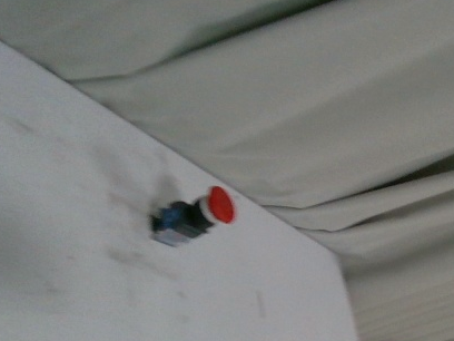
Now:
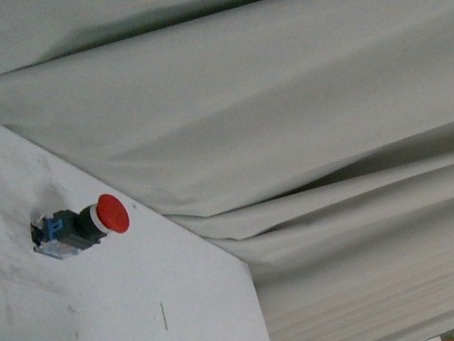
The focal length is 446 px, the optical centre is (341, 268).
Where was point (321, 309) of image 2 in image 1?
[407, 303]
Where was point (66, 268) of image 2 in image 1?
[178, 255]
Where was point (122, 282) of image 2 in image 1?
[225, 270]
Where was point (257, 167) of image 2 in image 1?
[355, 159]
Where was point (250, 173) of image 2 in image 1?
[348, 165]
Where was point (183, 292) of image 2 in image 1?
[277, 282]
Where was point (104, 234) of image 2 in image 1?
[211, 224]
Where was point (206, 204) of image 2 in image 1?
[302, 196]
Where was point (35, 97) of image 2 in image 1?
[156, 94]
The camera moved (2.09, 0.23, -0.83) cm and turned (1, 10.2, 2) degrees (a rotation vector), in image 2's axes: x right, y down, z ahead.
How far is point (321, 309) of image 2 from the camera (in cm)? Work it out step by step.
Match in image 1: (407, 303)
Lens distortion: small
With the camera's turn undone = (407, 303) rotated by (-1, -10.2, -2) degrees = (328, 310)
Parallax in x = 328 - 321 = 7 px, too small to triangulate
Depth by eye ~ 105.1 cm
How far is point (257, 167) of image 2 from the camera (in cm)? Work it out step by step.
Match in image 1: (355, 159)
Lens distortion: small
With the camera's turn undone = (355, 159) rotated by (-1, -10.2, -2) degrees = (272, 167)
Parallax in x = 272 - 257 = 15 px
Pixels from centre = 272 - 341 = -69 px
Depth = (focal length * move right - pixels from centre * move ahead) / parallax = (446 * 2.09 - (-69) * (-0.83)) / 15 = (932.14 - 57.27) / 15 = 874.87 / 15 = 58.3 cm
